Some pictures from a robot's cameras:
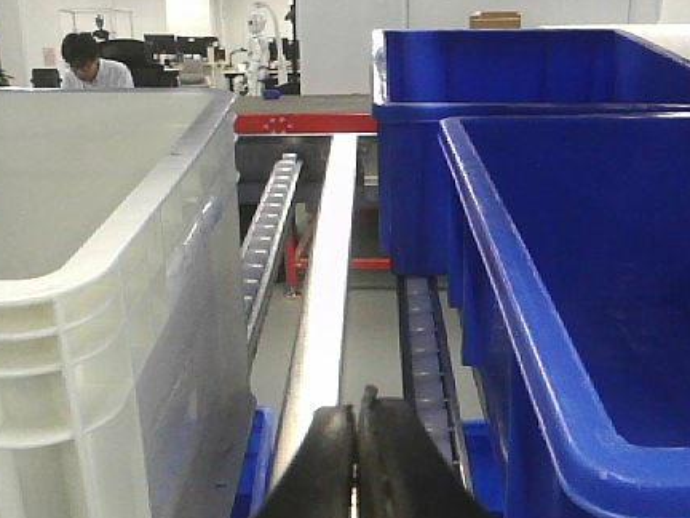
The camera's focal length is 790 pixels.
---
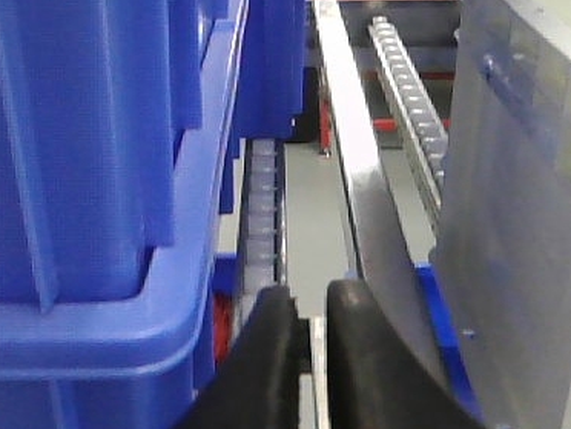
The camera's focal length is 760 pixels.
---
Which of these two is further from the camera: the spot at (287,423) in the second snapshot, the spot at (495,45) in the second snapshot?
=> the spot at (495,45) in the second snapshot
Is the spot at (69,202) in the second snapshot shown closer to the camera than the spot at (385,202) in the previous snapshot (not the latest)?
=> yes
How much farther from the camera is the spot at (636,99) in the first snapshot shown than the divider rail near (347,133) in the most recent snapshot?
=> 28.1cm
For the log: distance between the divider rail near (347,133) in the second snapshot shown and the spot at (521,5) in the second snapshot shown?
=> about 39.9cm
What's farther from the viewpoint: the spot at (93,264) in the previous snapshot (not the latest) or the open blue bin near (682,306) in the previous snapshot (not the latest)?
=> the open blue bin near (682,306) in the previous snapshot (not the latest)
